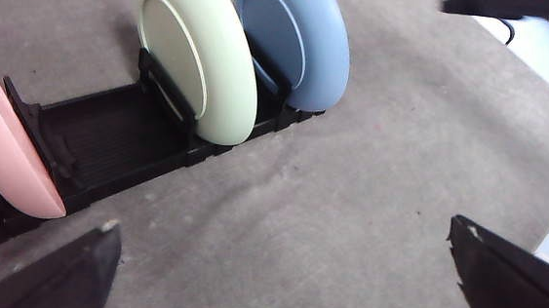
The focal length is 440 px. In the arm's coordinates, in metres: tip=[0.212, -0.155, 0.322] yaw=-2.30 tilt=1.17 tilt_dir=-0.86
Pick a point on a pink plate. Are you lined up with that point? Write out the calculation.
Pink plate: pixel (0, 148)
Where the gripper would land, going straight down: below the image
Error right in the image ≈ -0.139 m
Error up in the image ≈ 0.112 m
Image right, in the arm's axes = (cos(yaw), sin(yaw)) = (cos(-2.30), sin(-2.30)) = (-0.666, -0.746)
Image up, in the arm's axes = (-sin(yaw), cos(yaw)) = (0.746, -0.666)
Move = error right * image right + error up * image up = -0.139 * (-0.666, -0.746) + 0.112 * (0.746, -0.666) = (0.176, 0.029) m
Target = tip + move = (0.212, -0.155) + (0.176, 0.029) = (0.388, -0.126) m
Distance to move = sqrt(0.176^2 + 0.029^2) = 0.178 m
Lined up (within 0.02 m)? 0.178 >= 0.02, so no
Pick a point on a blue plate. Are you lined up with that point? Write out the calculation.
Blue plate: pixel (286, 3)
Where the gripper would land, going straight down: below the image
Error right in the image ≈ 0.030 m
Error up in the image ≈ 0.326 m
Image right, in the arm's axes = (cos(yaw), sin(yaw)) = (cos(-2.30), sin(-2.30)) = (-0.666, -0.746)
Image up, in the arm's axes = (-sin(yaw), cos(yaw)) = (0.746, -0.666)
Move = error right * image right + error up * image up = 0.030 * (-0.666, -0.746) + 0.326 * (0.746, -0.666) = (0.223, -0.239) m
Target = tip + move = (0.212, -0.155) + (0.223, -0.239) = (0.435, -0.394) m
Distance to move = sqrt(0.223^2 + (-0.239)^2) = 0.327 m
Lined up (within 0.02 m)? 0.327 >= 0.02, so no
